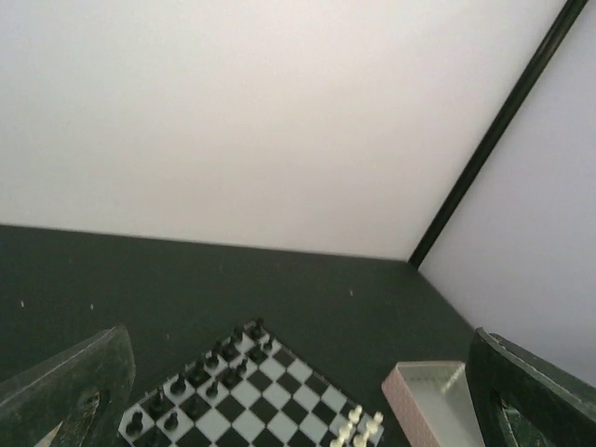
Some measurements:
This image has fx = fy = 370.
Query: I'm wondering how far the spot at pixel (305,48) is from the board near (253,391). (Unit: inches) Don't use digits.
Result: twenty-three inches
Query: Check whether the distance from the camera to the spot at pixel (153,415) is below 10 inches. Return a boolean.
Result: false
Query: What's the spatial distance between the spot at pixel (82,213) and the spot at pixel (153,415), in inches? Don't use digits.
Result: seventeen inches
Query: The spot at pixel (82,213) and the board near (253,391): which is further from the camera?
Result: the spot at pixel (82,213)
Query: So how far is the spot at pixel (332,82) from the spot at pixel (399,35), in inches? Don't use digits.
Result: six inches
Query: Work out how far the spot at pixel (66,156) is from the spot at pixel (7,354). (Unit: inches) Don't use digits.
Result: thirteen inches
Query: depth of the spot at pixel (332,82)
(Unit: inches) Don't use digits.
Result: twenty-eight inches
